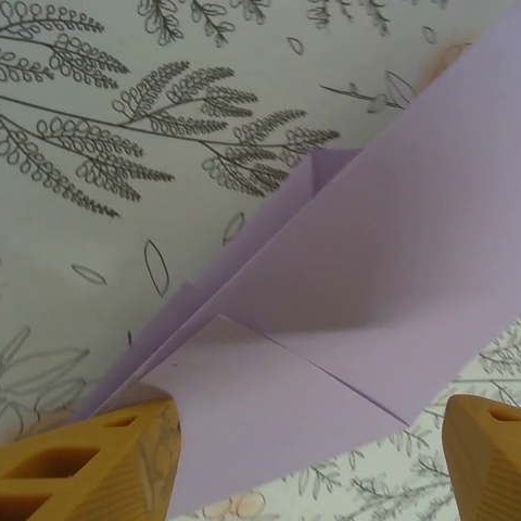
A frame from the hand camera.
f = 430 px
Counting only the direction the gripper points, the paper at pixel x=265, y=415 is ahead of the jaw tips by 2 centimetres.
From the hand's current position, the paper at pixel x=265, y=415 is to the left.
